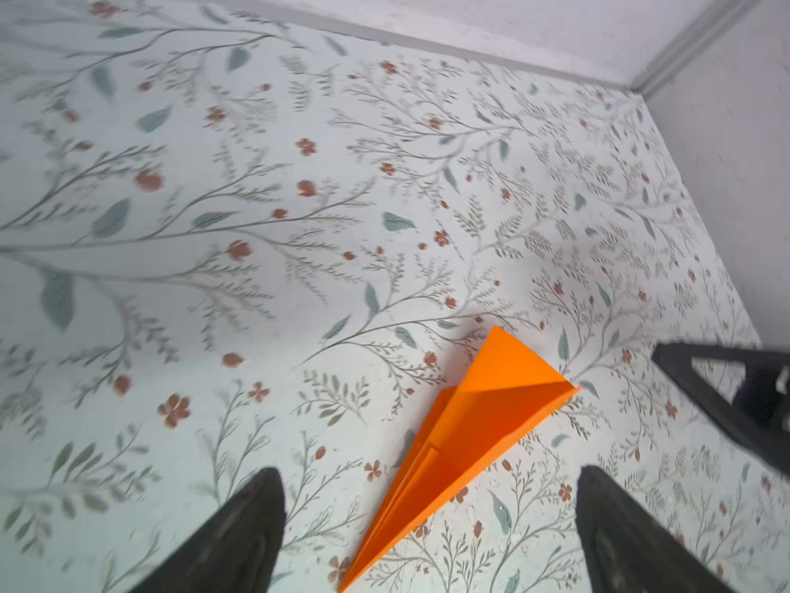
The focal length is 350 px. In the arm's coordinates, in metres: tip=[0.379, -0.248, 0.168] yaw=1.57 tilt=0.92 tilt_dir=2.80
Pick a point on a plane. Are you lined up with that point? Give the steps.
Plane: at (477, 436)
Spot straight below the gripper: (329, 460)
Offset right in the image ~ 0.100 m
Offset up in the image ~ 0.013 m
Image right, in the arm's axes = (cos(yaw), sin(yaw)) = (cos(1.57), sin(1.57)) = (0.001, 1.000)
Image up, in the arm's axes = (-sin(yaw), cos(yaw)) = (-1.000, 0.001)
Move = offset right * image right + offset up * image up = 0.100 * (0.001, 1.000) + 0.013 * (-1.000, 0.001) = (-0.013, 0.100) m
New position = tip + move = (0.379, -0.248) + (-0.013, 0.100) = (0.366, -0.148) m
Length of the move = sqrt((-0.013)**2 + 0.100**2) = 0.101 m
Lined up (within 0.02 m)? 0.101 >= 0.02, so no
